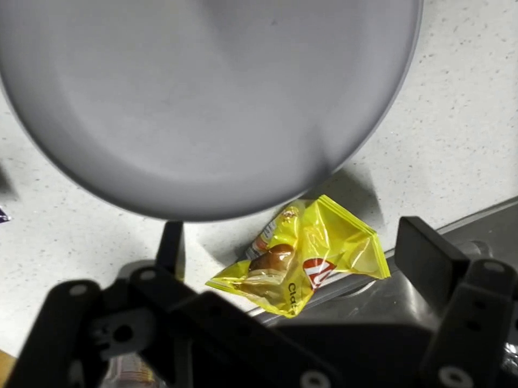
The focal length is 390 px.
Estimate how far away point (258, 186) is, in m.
0.328
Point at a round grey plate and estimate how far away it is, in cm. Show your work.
Location: (197, 103)
Edges: (14, 110), (386, 110)
Size in the image = 386 − 14 = 372 px
Physical size ≈ 25.6 cm
Distance from the camera = focal length × physical size ÷ size in the image = 390 × 25.6 ÷ 372 = 26.8 cm
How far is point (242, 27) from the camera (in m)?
0.250
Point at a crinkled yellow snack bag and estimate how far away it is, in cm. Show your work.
Location: (317, 241)
Edges: (274, 219), (308, 299)
Size in the image = √((308 − 274)² + (299 − 219)²) = 87 px
Physical size ≈ 7.5 cm
Distance from the camera = focal length × physical size ÷ size in the image = 390 × 7.5 ÷ 87 = 33.6 cm
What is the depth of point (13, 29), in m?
0.222
